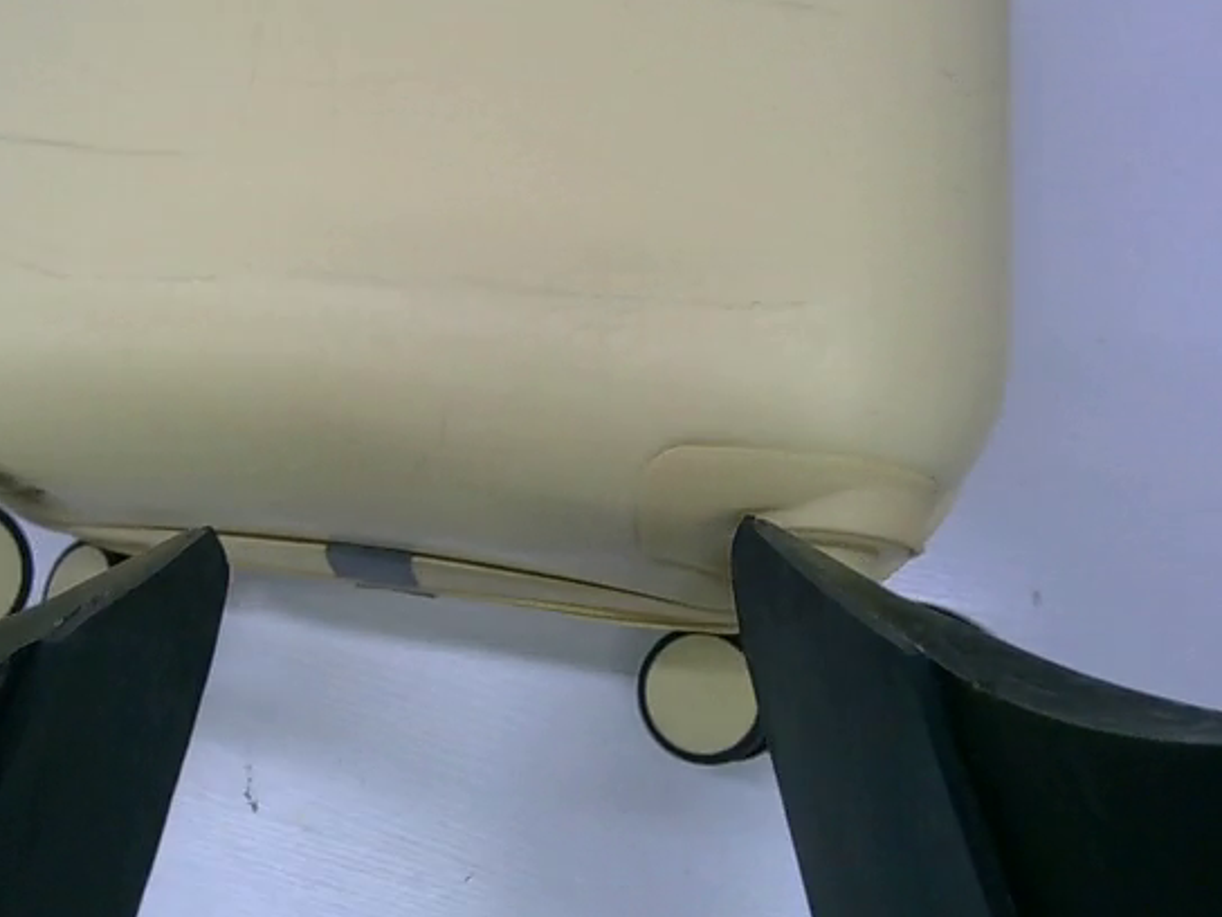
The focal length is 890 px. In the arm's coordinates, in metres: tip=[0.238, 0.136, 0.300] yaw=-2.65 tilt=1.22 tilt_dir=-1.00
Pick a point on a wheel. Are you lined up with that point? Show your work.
Wheel: at (701, 691)
Where the gripper would land if lowered vertically: (632, 669)
Offset right in the image ≈ 0.032 m
Offset up in the image ≈ -0.013 m
Image right, in the arm's axes = (cos(yaw), sin(yaw)) = (cos(-2.65), sin(-2.65)) = (-0.882, -0.472)
Image up, in the arm's axes = (-sin(yaw), cos(yaw)) = (0.472, -0.882)
Move = offset right × image right + offset up × image up = 0.032 × (-0.882, -0.472) + (-0.013) × (0.472, -0.882) = (-0.034, -0.004) m
New position = tip + move = (0.238, 0.136) + (-0.034, -0.004) = (0.204, 0.132) m
Length of the move = √((-0.034)² + (-0.004)²) = 0.034 m
Lined up (within 0.02 m)? 0.034 ≥ 0.02, so no
